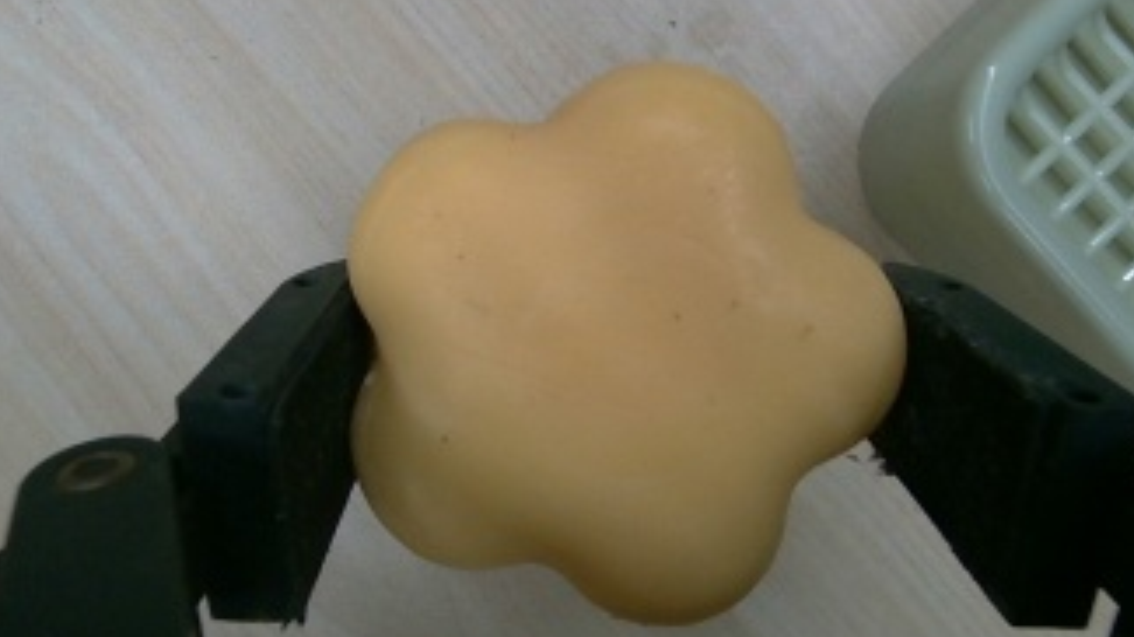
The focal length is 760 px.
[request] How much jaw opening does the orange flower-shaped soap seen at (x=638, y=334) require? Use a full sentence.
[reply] A grasp on the orange flower-shaped soap seen at (x=638, y=334) requires a jaw opening of about 5.5 cm.
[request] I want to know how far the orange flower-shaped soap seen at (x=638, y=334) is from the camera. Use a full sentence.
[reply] The orange flower-shaped soap seen at (x=638, y=334) has a depth from the camera of 7.4 cm.
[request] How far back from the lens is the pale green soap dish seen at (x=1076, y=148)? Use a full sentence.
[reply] Looking through the camera, the pale green soap dish seen at (x=1076, y=148) is about 13.6 cm away.
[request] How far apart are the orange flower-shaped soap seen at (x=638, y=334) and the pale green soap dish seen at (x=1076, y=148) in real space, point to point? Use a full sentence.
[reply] The direct distance between the orange flower-shaped soap seen at (x=638, y=334) and the pale green soap dish seen at (x=1076, y=148) works out to 10.9 cm.
